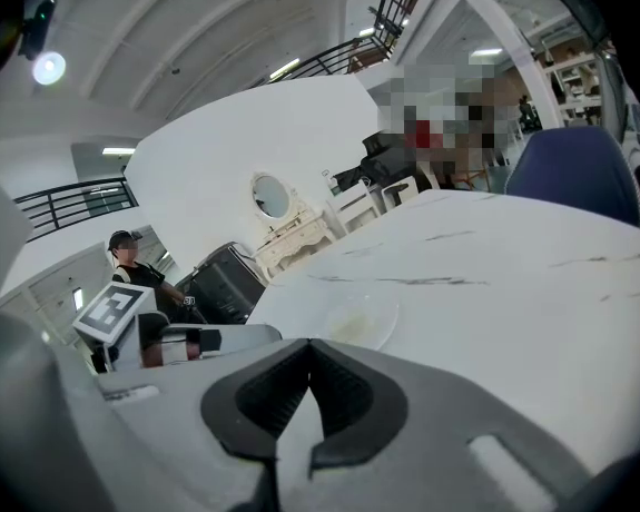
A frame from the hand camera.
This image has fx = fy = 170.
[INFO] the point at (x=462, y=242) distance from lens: 230 millimetres
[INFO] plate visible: true
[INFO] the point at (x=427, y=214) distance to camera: 382 millimetres
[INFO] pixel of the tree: tree not visible
